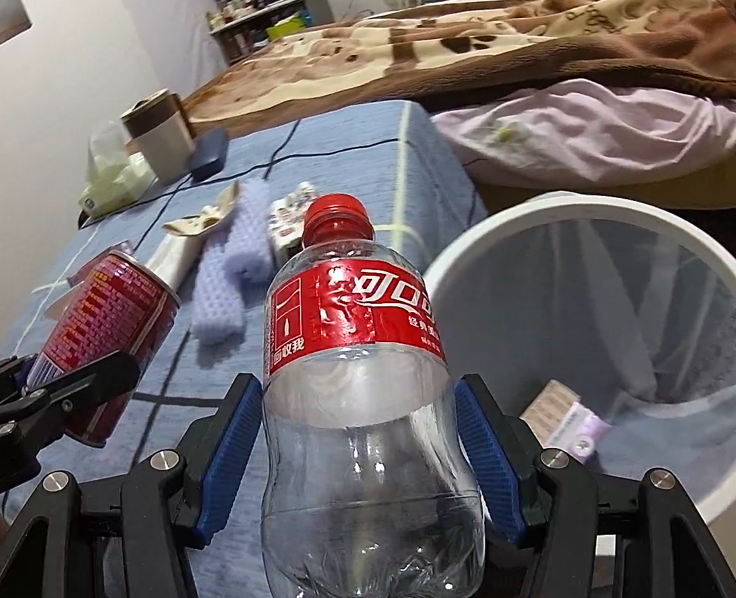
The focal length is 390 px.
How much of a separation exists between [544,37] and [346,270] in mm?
960

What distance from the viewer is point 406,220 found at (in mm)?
314

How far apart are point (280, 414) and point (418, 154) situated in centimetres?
37.0

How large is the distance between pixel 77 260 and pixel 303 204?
1.346ft

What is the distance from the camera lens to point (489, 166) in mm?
565

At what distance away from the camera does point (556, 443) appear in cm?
25.6

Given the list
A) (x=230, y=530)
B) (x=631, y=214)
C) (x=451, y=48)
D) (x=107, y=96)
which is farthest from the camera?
(x=107, y=96)

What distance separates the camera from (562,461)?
0.246ft

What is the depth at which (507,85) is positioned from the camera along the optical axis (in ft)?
1.796

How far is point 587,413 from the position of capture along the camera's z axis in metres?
0.250

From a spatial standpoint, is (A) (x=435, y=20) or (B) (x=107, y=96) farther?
(B) (x=107, y=96)

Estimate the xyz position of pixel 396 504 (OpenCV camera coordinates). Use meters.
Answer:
(0.007, 0.051, 0.088)

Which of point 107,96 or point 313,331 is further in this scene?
point 107,96

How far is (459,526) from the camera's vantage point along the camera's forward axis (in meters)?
0.090

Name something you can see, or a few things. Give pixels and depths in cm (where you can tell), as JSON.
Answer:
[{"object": "small packet", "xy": [561, 417], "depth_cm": 27.4}, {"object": "clear bottle", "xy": [364, 436]}]

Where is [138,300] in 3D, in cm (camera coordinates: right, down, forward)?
(-10.3, 0.1, 15.6)

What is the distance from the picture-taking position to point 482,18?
1.017 metres

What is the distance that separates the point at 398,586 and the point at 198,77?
2.626m
